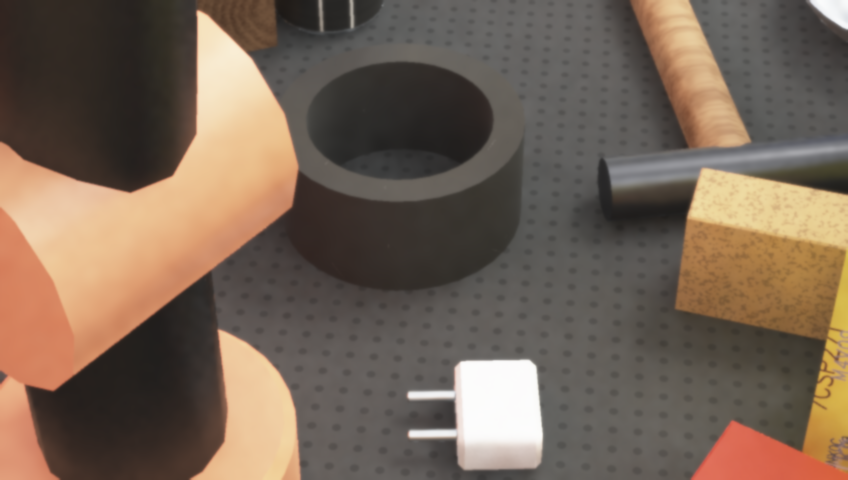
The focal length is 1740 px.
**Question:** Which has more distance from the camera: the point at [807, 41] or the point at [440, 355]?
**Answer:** The point at [807, 41].

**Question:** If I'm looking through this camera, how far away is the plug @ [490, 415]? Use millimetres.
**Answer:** 627mm.

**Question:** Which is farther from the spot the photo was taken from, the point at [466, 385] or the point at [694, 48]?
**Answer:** The point at [694, 48].

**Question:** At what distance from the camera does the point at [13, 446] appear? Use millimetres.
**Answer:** 595mm.

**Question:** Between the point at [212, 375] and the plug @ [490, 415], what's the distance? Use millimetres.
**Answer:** 111mm.

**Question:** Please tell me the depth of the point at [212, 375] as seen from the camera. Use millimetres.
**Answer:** 571mm.

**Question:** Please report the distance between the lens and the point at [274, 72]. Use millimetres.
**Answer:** 806mm.

